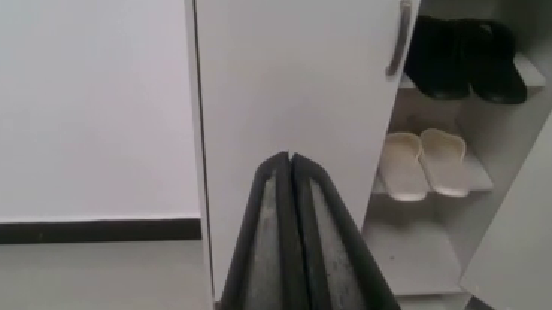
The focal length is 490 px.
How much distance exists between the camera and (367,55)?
58.0 cm

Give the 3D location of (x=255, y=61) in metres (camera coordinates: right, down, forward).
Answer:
(-0.024, -0.104, 0.560)

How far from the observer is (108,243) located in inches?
44.59

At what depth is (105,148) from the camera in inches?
38.19

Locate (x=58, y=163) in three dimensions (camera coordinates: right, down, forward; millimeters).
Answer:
(-447, 17, 985)

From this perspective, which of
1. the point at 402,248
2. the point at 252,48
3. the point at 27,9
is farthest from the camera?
the point at 402,248

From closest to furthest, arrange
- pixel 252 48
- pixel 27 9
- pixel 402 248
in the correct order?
pixel 252 48, pixel 27 9, pixel 402 248

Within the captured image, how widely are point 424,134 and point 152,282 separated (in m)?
0.650

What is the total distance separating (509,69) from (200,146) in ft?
1.473

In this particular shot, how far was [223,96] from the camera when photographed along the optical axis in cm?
58.2

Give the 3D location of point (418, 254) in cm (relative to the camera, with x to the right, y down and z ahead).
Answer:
(29.1, 20.4, 100.7)

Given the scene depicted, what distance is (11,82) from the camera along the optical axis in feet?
2.816

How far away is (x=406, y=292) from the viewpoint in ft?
3.046

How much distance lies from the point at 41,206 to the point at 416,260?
32.12 inches

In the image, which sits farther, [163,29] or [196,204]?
[196,204]

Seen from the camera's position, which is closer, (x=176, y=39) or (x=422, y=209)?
(x=176, y=39)

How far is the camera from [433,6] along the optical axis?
0.859m

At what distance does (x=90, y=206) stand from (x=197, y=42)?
679mm

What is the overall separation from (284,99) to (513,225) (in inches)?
18.24

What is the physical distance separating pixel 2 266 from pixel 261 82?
85.1 cm

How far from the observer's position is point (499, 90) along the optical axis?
68.3 cm

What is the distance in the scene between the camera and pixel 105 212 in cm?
108.5
